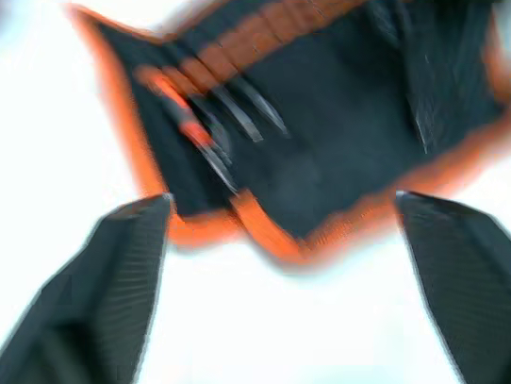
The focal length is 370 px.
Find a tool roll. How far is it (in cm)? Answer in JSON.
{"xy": [389, 95], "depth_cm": 18.6}
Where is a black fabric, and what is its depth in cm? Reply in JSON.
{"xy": [350, 91], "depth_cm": 19.4}
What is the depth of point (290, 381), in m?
0.136
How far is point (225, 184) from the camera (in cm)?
17.3
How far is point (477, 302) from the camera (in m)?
0.067
